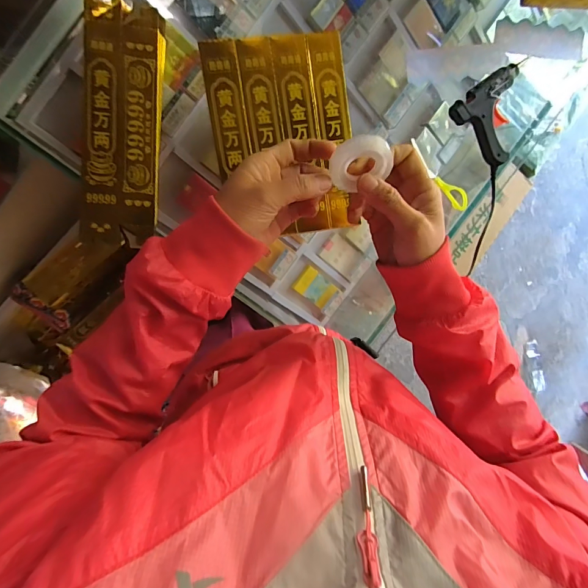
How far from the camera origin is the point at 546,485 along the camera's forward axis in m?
0.291

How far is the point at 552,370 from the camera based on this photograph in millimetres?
1506

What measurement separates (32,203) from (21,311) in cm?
31.3

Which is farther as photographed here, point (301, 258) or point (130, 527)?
point (301, 258)

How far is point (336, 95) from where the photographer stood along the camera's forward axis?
0.415m

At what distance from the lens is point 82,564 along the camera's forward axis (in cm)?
15.4

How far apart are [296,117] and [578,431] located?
1.914m

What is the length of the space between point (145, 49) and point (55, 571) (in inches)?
19.12

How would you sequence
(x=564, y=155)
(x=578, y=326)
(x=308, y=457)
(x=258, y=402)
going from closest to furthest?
(x=308, y=457), (x=258, y=402), (x=564, y=155), (x=578, y=326)

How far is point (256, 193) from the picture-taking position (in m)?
0.263

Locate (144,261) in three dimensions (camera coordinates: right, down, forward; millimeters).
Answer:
(-114, -26, 260)

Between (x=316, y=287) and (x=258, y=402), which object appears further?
(x=316, y=287)

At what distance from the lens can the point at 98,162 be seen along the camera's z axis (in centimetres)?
40.8

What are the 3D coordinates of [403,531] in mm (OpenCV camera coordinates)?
(60, 130, 193)

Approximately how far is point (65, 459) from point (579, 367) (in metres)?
1.912

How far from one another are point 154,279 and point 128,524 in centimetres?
15.3

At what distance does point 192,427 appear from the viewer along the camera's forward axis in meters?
0.222

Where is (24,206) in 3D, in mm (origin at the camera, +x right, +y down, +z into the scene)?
(-566, -185, 710)

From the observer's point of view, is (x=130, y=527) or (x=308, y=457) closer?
(x=130, y=527)

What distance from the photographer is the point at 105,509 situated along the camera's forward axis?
17.4cm

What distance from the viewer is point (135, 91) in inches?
15.84

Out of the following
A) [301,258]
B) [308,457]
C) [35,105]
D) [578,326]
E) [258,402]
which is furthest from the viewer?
[578,326]

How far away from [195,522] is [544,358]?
173.8 cm
